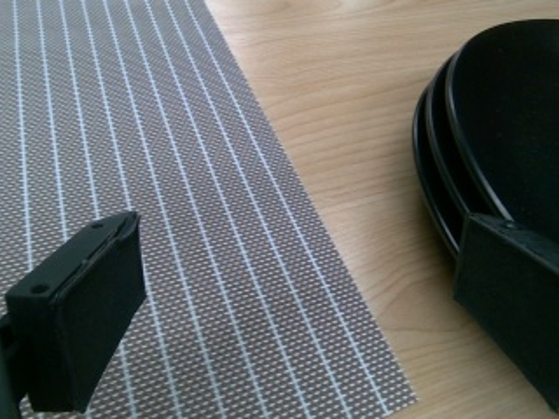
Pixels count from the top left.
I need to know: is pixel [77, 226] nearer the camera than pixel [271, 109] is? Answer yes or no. Yes.
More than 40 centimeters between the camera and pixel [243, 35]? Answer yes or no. No.
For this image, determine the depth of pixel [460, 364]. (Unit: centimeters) 14 centimeters.
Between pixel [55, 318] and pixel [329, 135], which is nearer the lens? Pixel [55, 318].
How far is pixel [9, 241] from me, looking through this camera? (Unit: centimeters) 14 centimeters.
